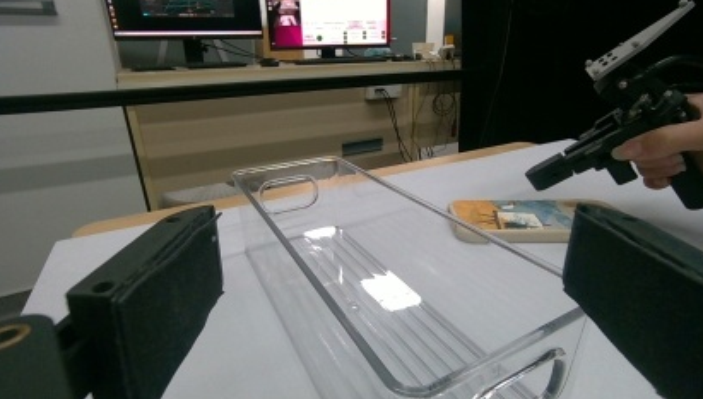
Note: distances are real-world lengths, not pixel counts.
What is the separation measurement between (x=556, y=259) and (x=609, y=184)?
0.231 m

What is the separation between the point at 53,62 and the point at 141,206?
1.653 ft

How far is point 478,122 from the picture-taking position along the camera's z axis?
5.144 feet

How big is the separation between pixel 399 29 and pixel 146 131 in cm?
295.5

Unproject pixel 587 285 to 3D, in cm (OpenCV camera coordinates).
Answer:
(5.4, 2.0, 8.4)

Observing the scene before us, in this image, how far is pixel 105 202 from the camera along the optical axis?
1259 mm

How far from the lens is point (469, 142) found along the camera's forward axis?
1621 mm

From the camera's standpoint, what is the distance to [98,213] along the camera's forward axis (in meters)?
1.259

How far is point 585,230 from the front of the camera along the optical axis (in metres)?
0.083

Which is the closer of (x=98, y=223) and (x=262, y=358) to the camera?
(x=262, y=358)

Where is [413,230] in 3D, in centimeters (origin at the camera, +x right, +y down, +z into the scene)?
(4.3, 2.1, 25.8)

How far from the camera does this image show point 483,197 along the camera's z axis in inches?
17.50

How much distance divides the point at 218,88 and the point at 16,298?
39.23 inches

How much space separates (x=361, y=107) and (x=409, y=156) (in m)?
0.379

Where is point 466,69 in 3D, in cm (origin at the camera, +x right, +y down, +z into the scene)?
(44.7, -50.7, 143.6)

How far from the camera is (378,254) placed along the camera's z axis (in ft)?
1.040

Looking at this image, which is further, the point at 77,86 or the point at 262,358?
the point at 77,86

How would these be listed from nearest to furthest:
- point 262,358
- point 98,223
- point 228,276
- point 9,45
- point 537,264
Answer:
point 537,264
point 262,358
point 228,276
point 98,223
point 9,45

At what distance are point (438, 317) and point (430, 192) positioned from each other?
0.240 metres

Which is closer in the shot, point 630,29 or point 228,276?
point 228,276

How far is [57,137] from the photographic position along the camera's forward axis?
3.741 feet

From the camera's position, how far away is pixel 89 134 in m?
1.175

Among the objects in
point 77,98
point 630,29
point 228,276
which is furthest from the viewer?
point 630,29
